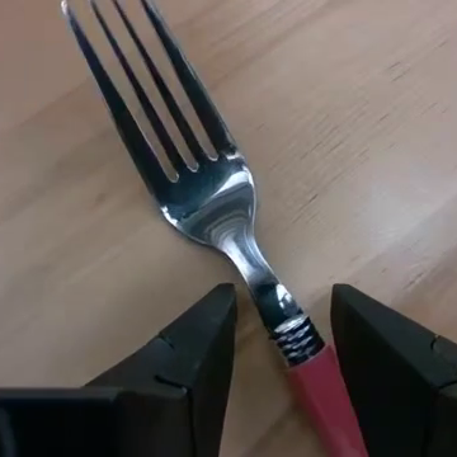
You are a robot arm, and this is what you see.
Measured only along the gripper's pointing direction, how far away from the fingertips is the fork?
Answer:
That'd be 0.5 centimetres.
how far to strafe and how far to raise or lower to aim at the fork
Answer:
2.1 centimetres left and 2.7 centimetres up in the tool frame.
